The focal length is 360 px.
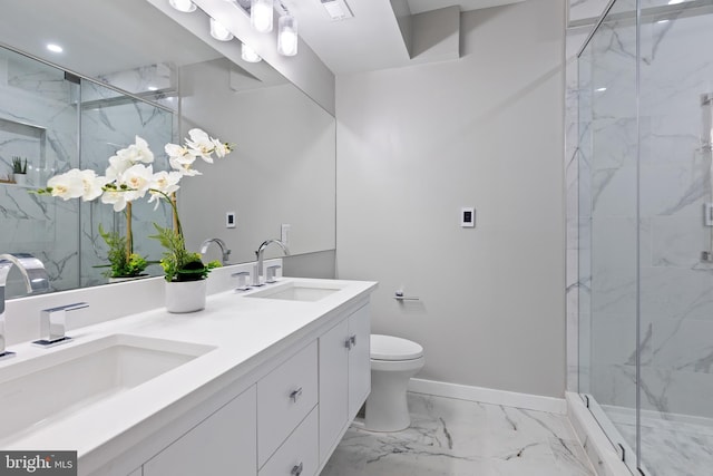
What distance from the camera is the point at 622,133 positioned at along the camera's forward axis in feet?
5.84

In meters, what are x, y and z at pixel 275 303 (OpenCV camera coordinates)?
(-0.29, 0.23, 1.29)

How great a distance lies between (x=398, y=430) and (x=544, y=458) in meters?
0.73

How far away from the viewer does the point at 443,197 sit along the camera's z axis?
2.43 metres

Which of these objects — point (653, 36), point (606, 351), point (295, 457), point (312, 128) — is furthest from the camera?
point (312, 128)

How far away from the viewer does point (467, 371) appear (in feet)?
7.85

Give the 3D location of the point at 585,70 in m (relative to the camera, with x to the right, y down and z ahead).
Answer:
(1.33, -0.97, 2.11)

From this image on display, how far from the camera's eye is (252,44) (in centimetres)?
169

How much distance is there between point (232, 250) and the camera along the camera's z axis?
1.60 metres

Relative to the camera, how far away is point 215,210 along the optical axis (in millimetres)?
1496

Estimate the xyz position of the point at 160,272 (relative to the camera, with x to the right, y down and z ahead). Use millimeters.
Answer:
(-668, 118, 1236)

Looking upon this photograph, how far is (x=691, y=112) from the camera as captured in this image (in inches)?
61.0

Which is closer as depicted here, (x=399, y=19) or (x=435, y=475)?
(x=435, y=475)

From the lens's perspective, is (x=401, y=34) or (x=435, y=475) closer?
(x=435, y=475)

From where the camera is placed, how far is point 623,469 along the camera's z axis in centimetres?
151

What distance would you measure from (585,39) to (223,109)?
209 centimetres

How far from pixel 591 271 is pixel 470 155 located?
39.0 inches

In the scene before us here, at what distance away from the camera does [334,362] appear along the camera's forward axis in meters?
1.31

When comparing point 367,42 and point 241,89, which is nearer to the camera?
point 241,89

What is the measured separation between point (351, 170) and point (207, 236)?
4.62ft

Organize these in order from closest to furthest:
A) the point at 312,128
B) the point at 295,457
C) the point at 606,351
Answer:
the point at 295,457
the point at 606,351
the point at 312,128

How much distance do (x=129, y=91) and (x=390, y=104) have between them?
5.85 ft

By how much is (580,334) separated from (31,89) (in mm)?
2638
